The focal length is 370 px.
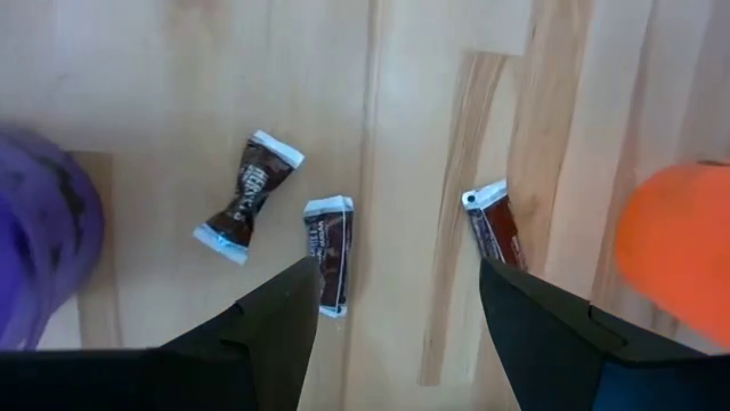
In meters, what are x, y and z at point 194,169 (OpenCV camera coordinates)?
(-0.101, -0.023, 0.213)

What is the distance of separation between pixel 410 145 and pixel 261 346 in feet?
0.61

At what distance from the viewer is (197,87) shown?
205 millimetres

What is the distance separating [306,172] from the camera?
0.23 metres

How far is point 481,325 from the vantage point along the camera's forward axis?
27.0 cm

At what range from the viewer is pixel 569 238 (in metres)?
0.27

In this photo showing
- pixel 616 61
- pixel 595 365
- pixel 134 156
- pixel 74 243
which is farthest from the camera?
pixel 616 61

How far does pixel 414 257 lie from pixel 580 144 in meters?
0.14

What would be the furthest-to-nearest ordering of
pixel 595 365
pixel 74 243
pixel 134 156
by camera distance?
pixel 134 156 → pixel 74 243 → pixel 595 365

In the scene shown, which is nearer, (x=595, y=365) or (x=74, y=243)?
(x=595, y=365)

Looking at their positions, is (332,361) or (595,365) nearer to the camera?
(595,365)

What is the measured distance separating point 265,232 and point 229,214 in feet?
0.10

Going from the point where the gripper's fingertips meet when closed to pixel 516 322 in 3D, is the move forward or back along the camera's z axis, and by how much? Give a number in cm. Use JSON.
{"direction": "back", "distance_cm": 2.4}

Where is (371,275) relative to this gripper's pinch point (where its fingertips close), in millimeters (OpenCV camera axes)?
(-8, 25, 137)

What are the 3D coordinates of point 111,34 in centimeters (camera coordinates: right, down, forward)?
(-13.5, -9.2, 19.2)

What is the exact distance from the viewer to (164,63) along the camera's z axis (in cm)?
19.9

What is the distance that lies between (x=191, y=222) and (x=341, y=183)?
0.304 ft

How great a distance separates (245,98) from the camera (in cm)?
21.0

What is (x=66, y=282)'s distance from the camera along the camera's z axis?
172mm

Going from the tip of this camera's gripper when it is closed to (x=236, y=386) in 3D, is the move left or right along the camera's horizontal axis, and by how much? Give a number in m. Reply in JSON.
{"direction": "left", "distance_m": 0.029}

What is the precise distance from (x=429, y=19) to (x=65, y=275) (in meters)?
0.23

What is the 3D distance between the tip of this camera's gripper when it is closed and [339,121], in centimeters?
13.6

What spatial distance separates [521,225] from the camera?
0.26m

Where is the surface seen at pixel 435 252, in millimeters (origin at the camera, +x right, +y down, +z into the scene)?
(45, 30, 251)

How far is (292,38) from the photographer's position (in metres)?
0.21

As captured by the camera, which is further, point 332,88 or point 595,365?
point 332,88

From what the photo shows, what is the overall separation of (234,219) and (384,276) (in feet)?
0.34
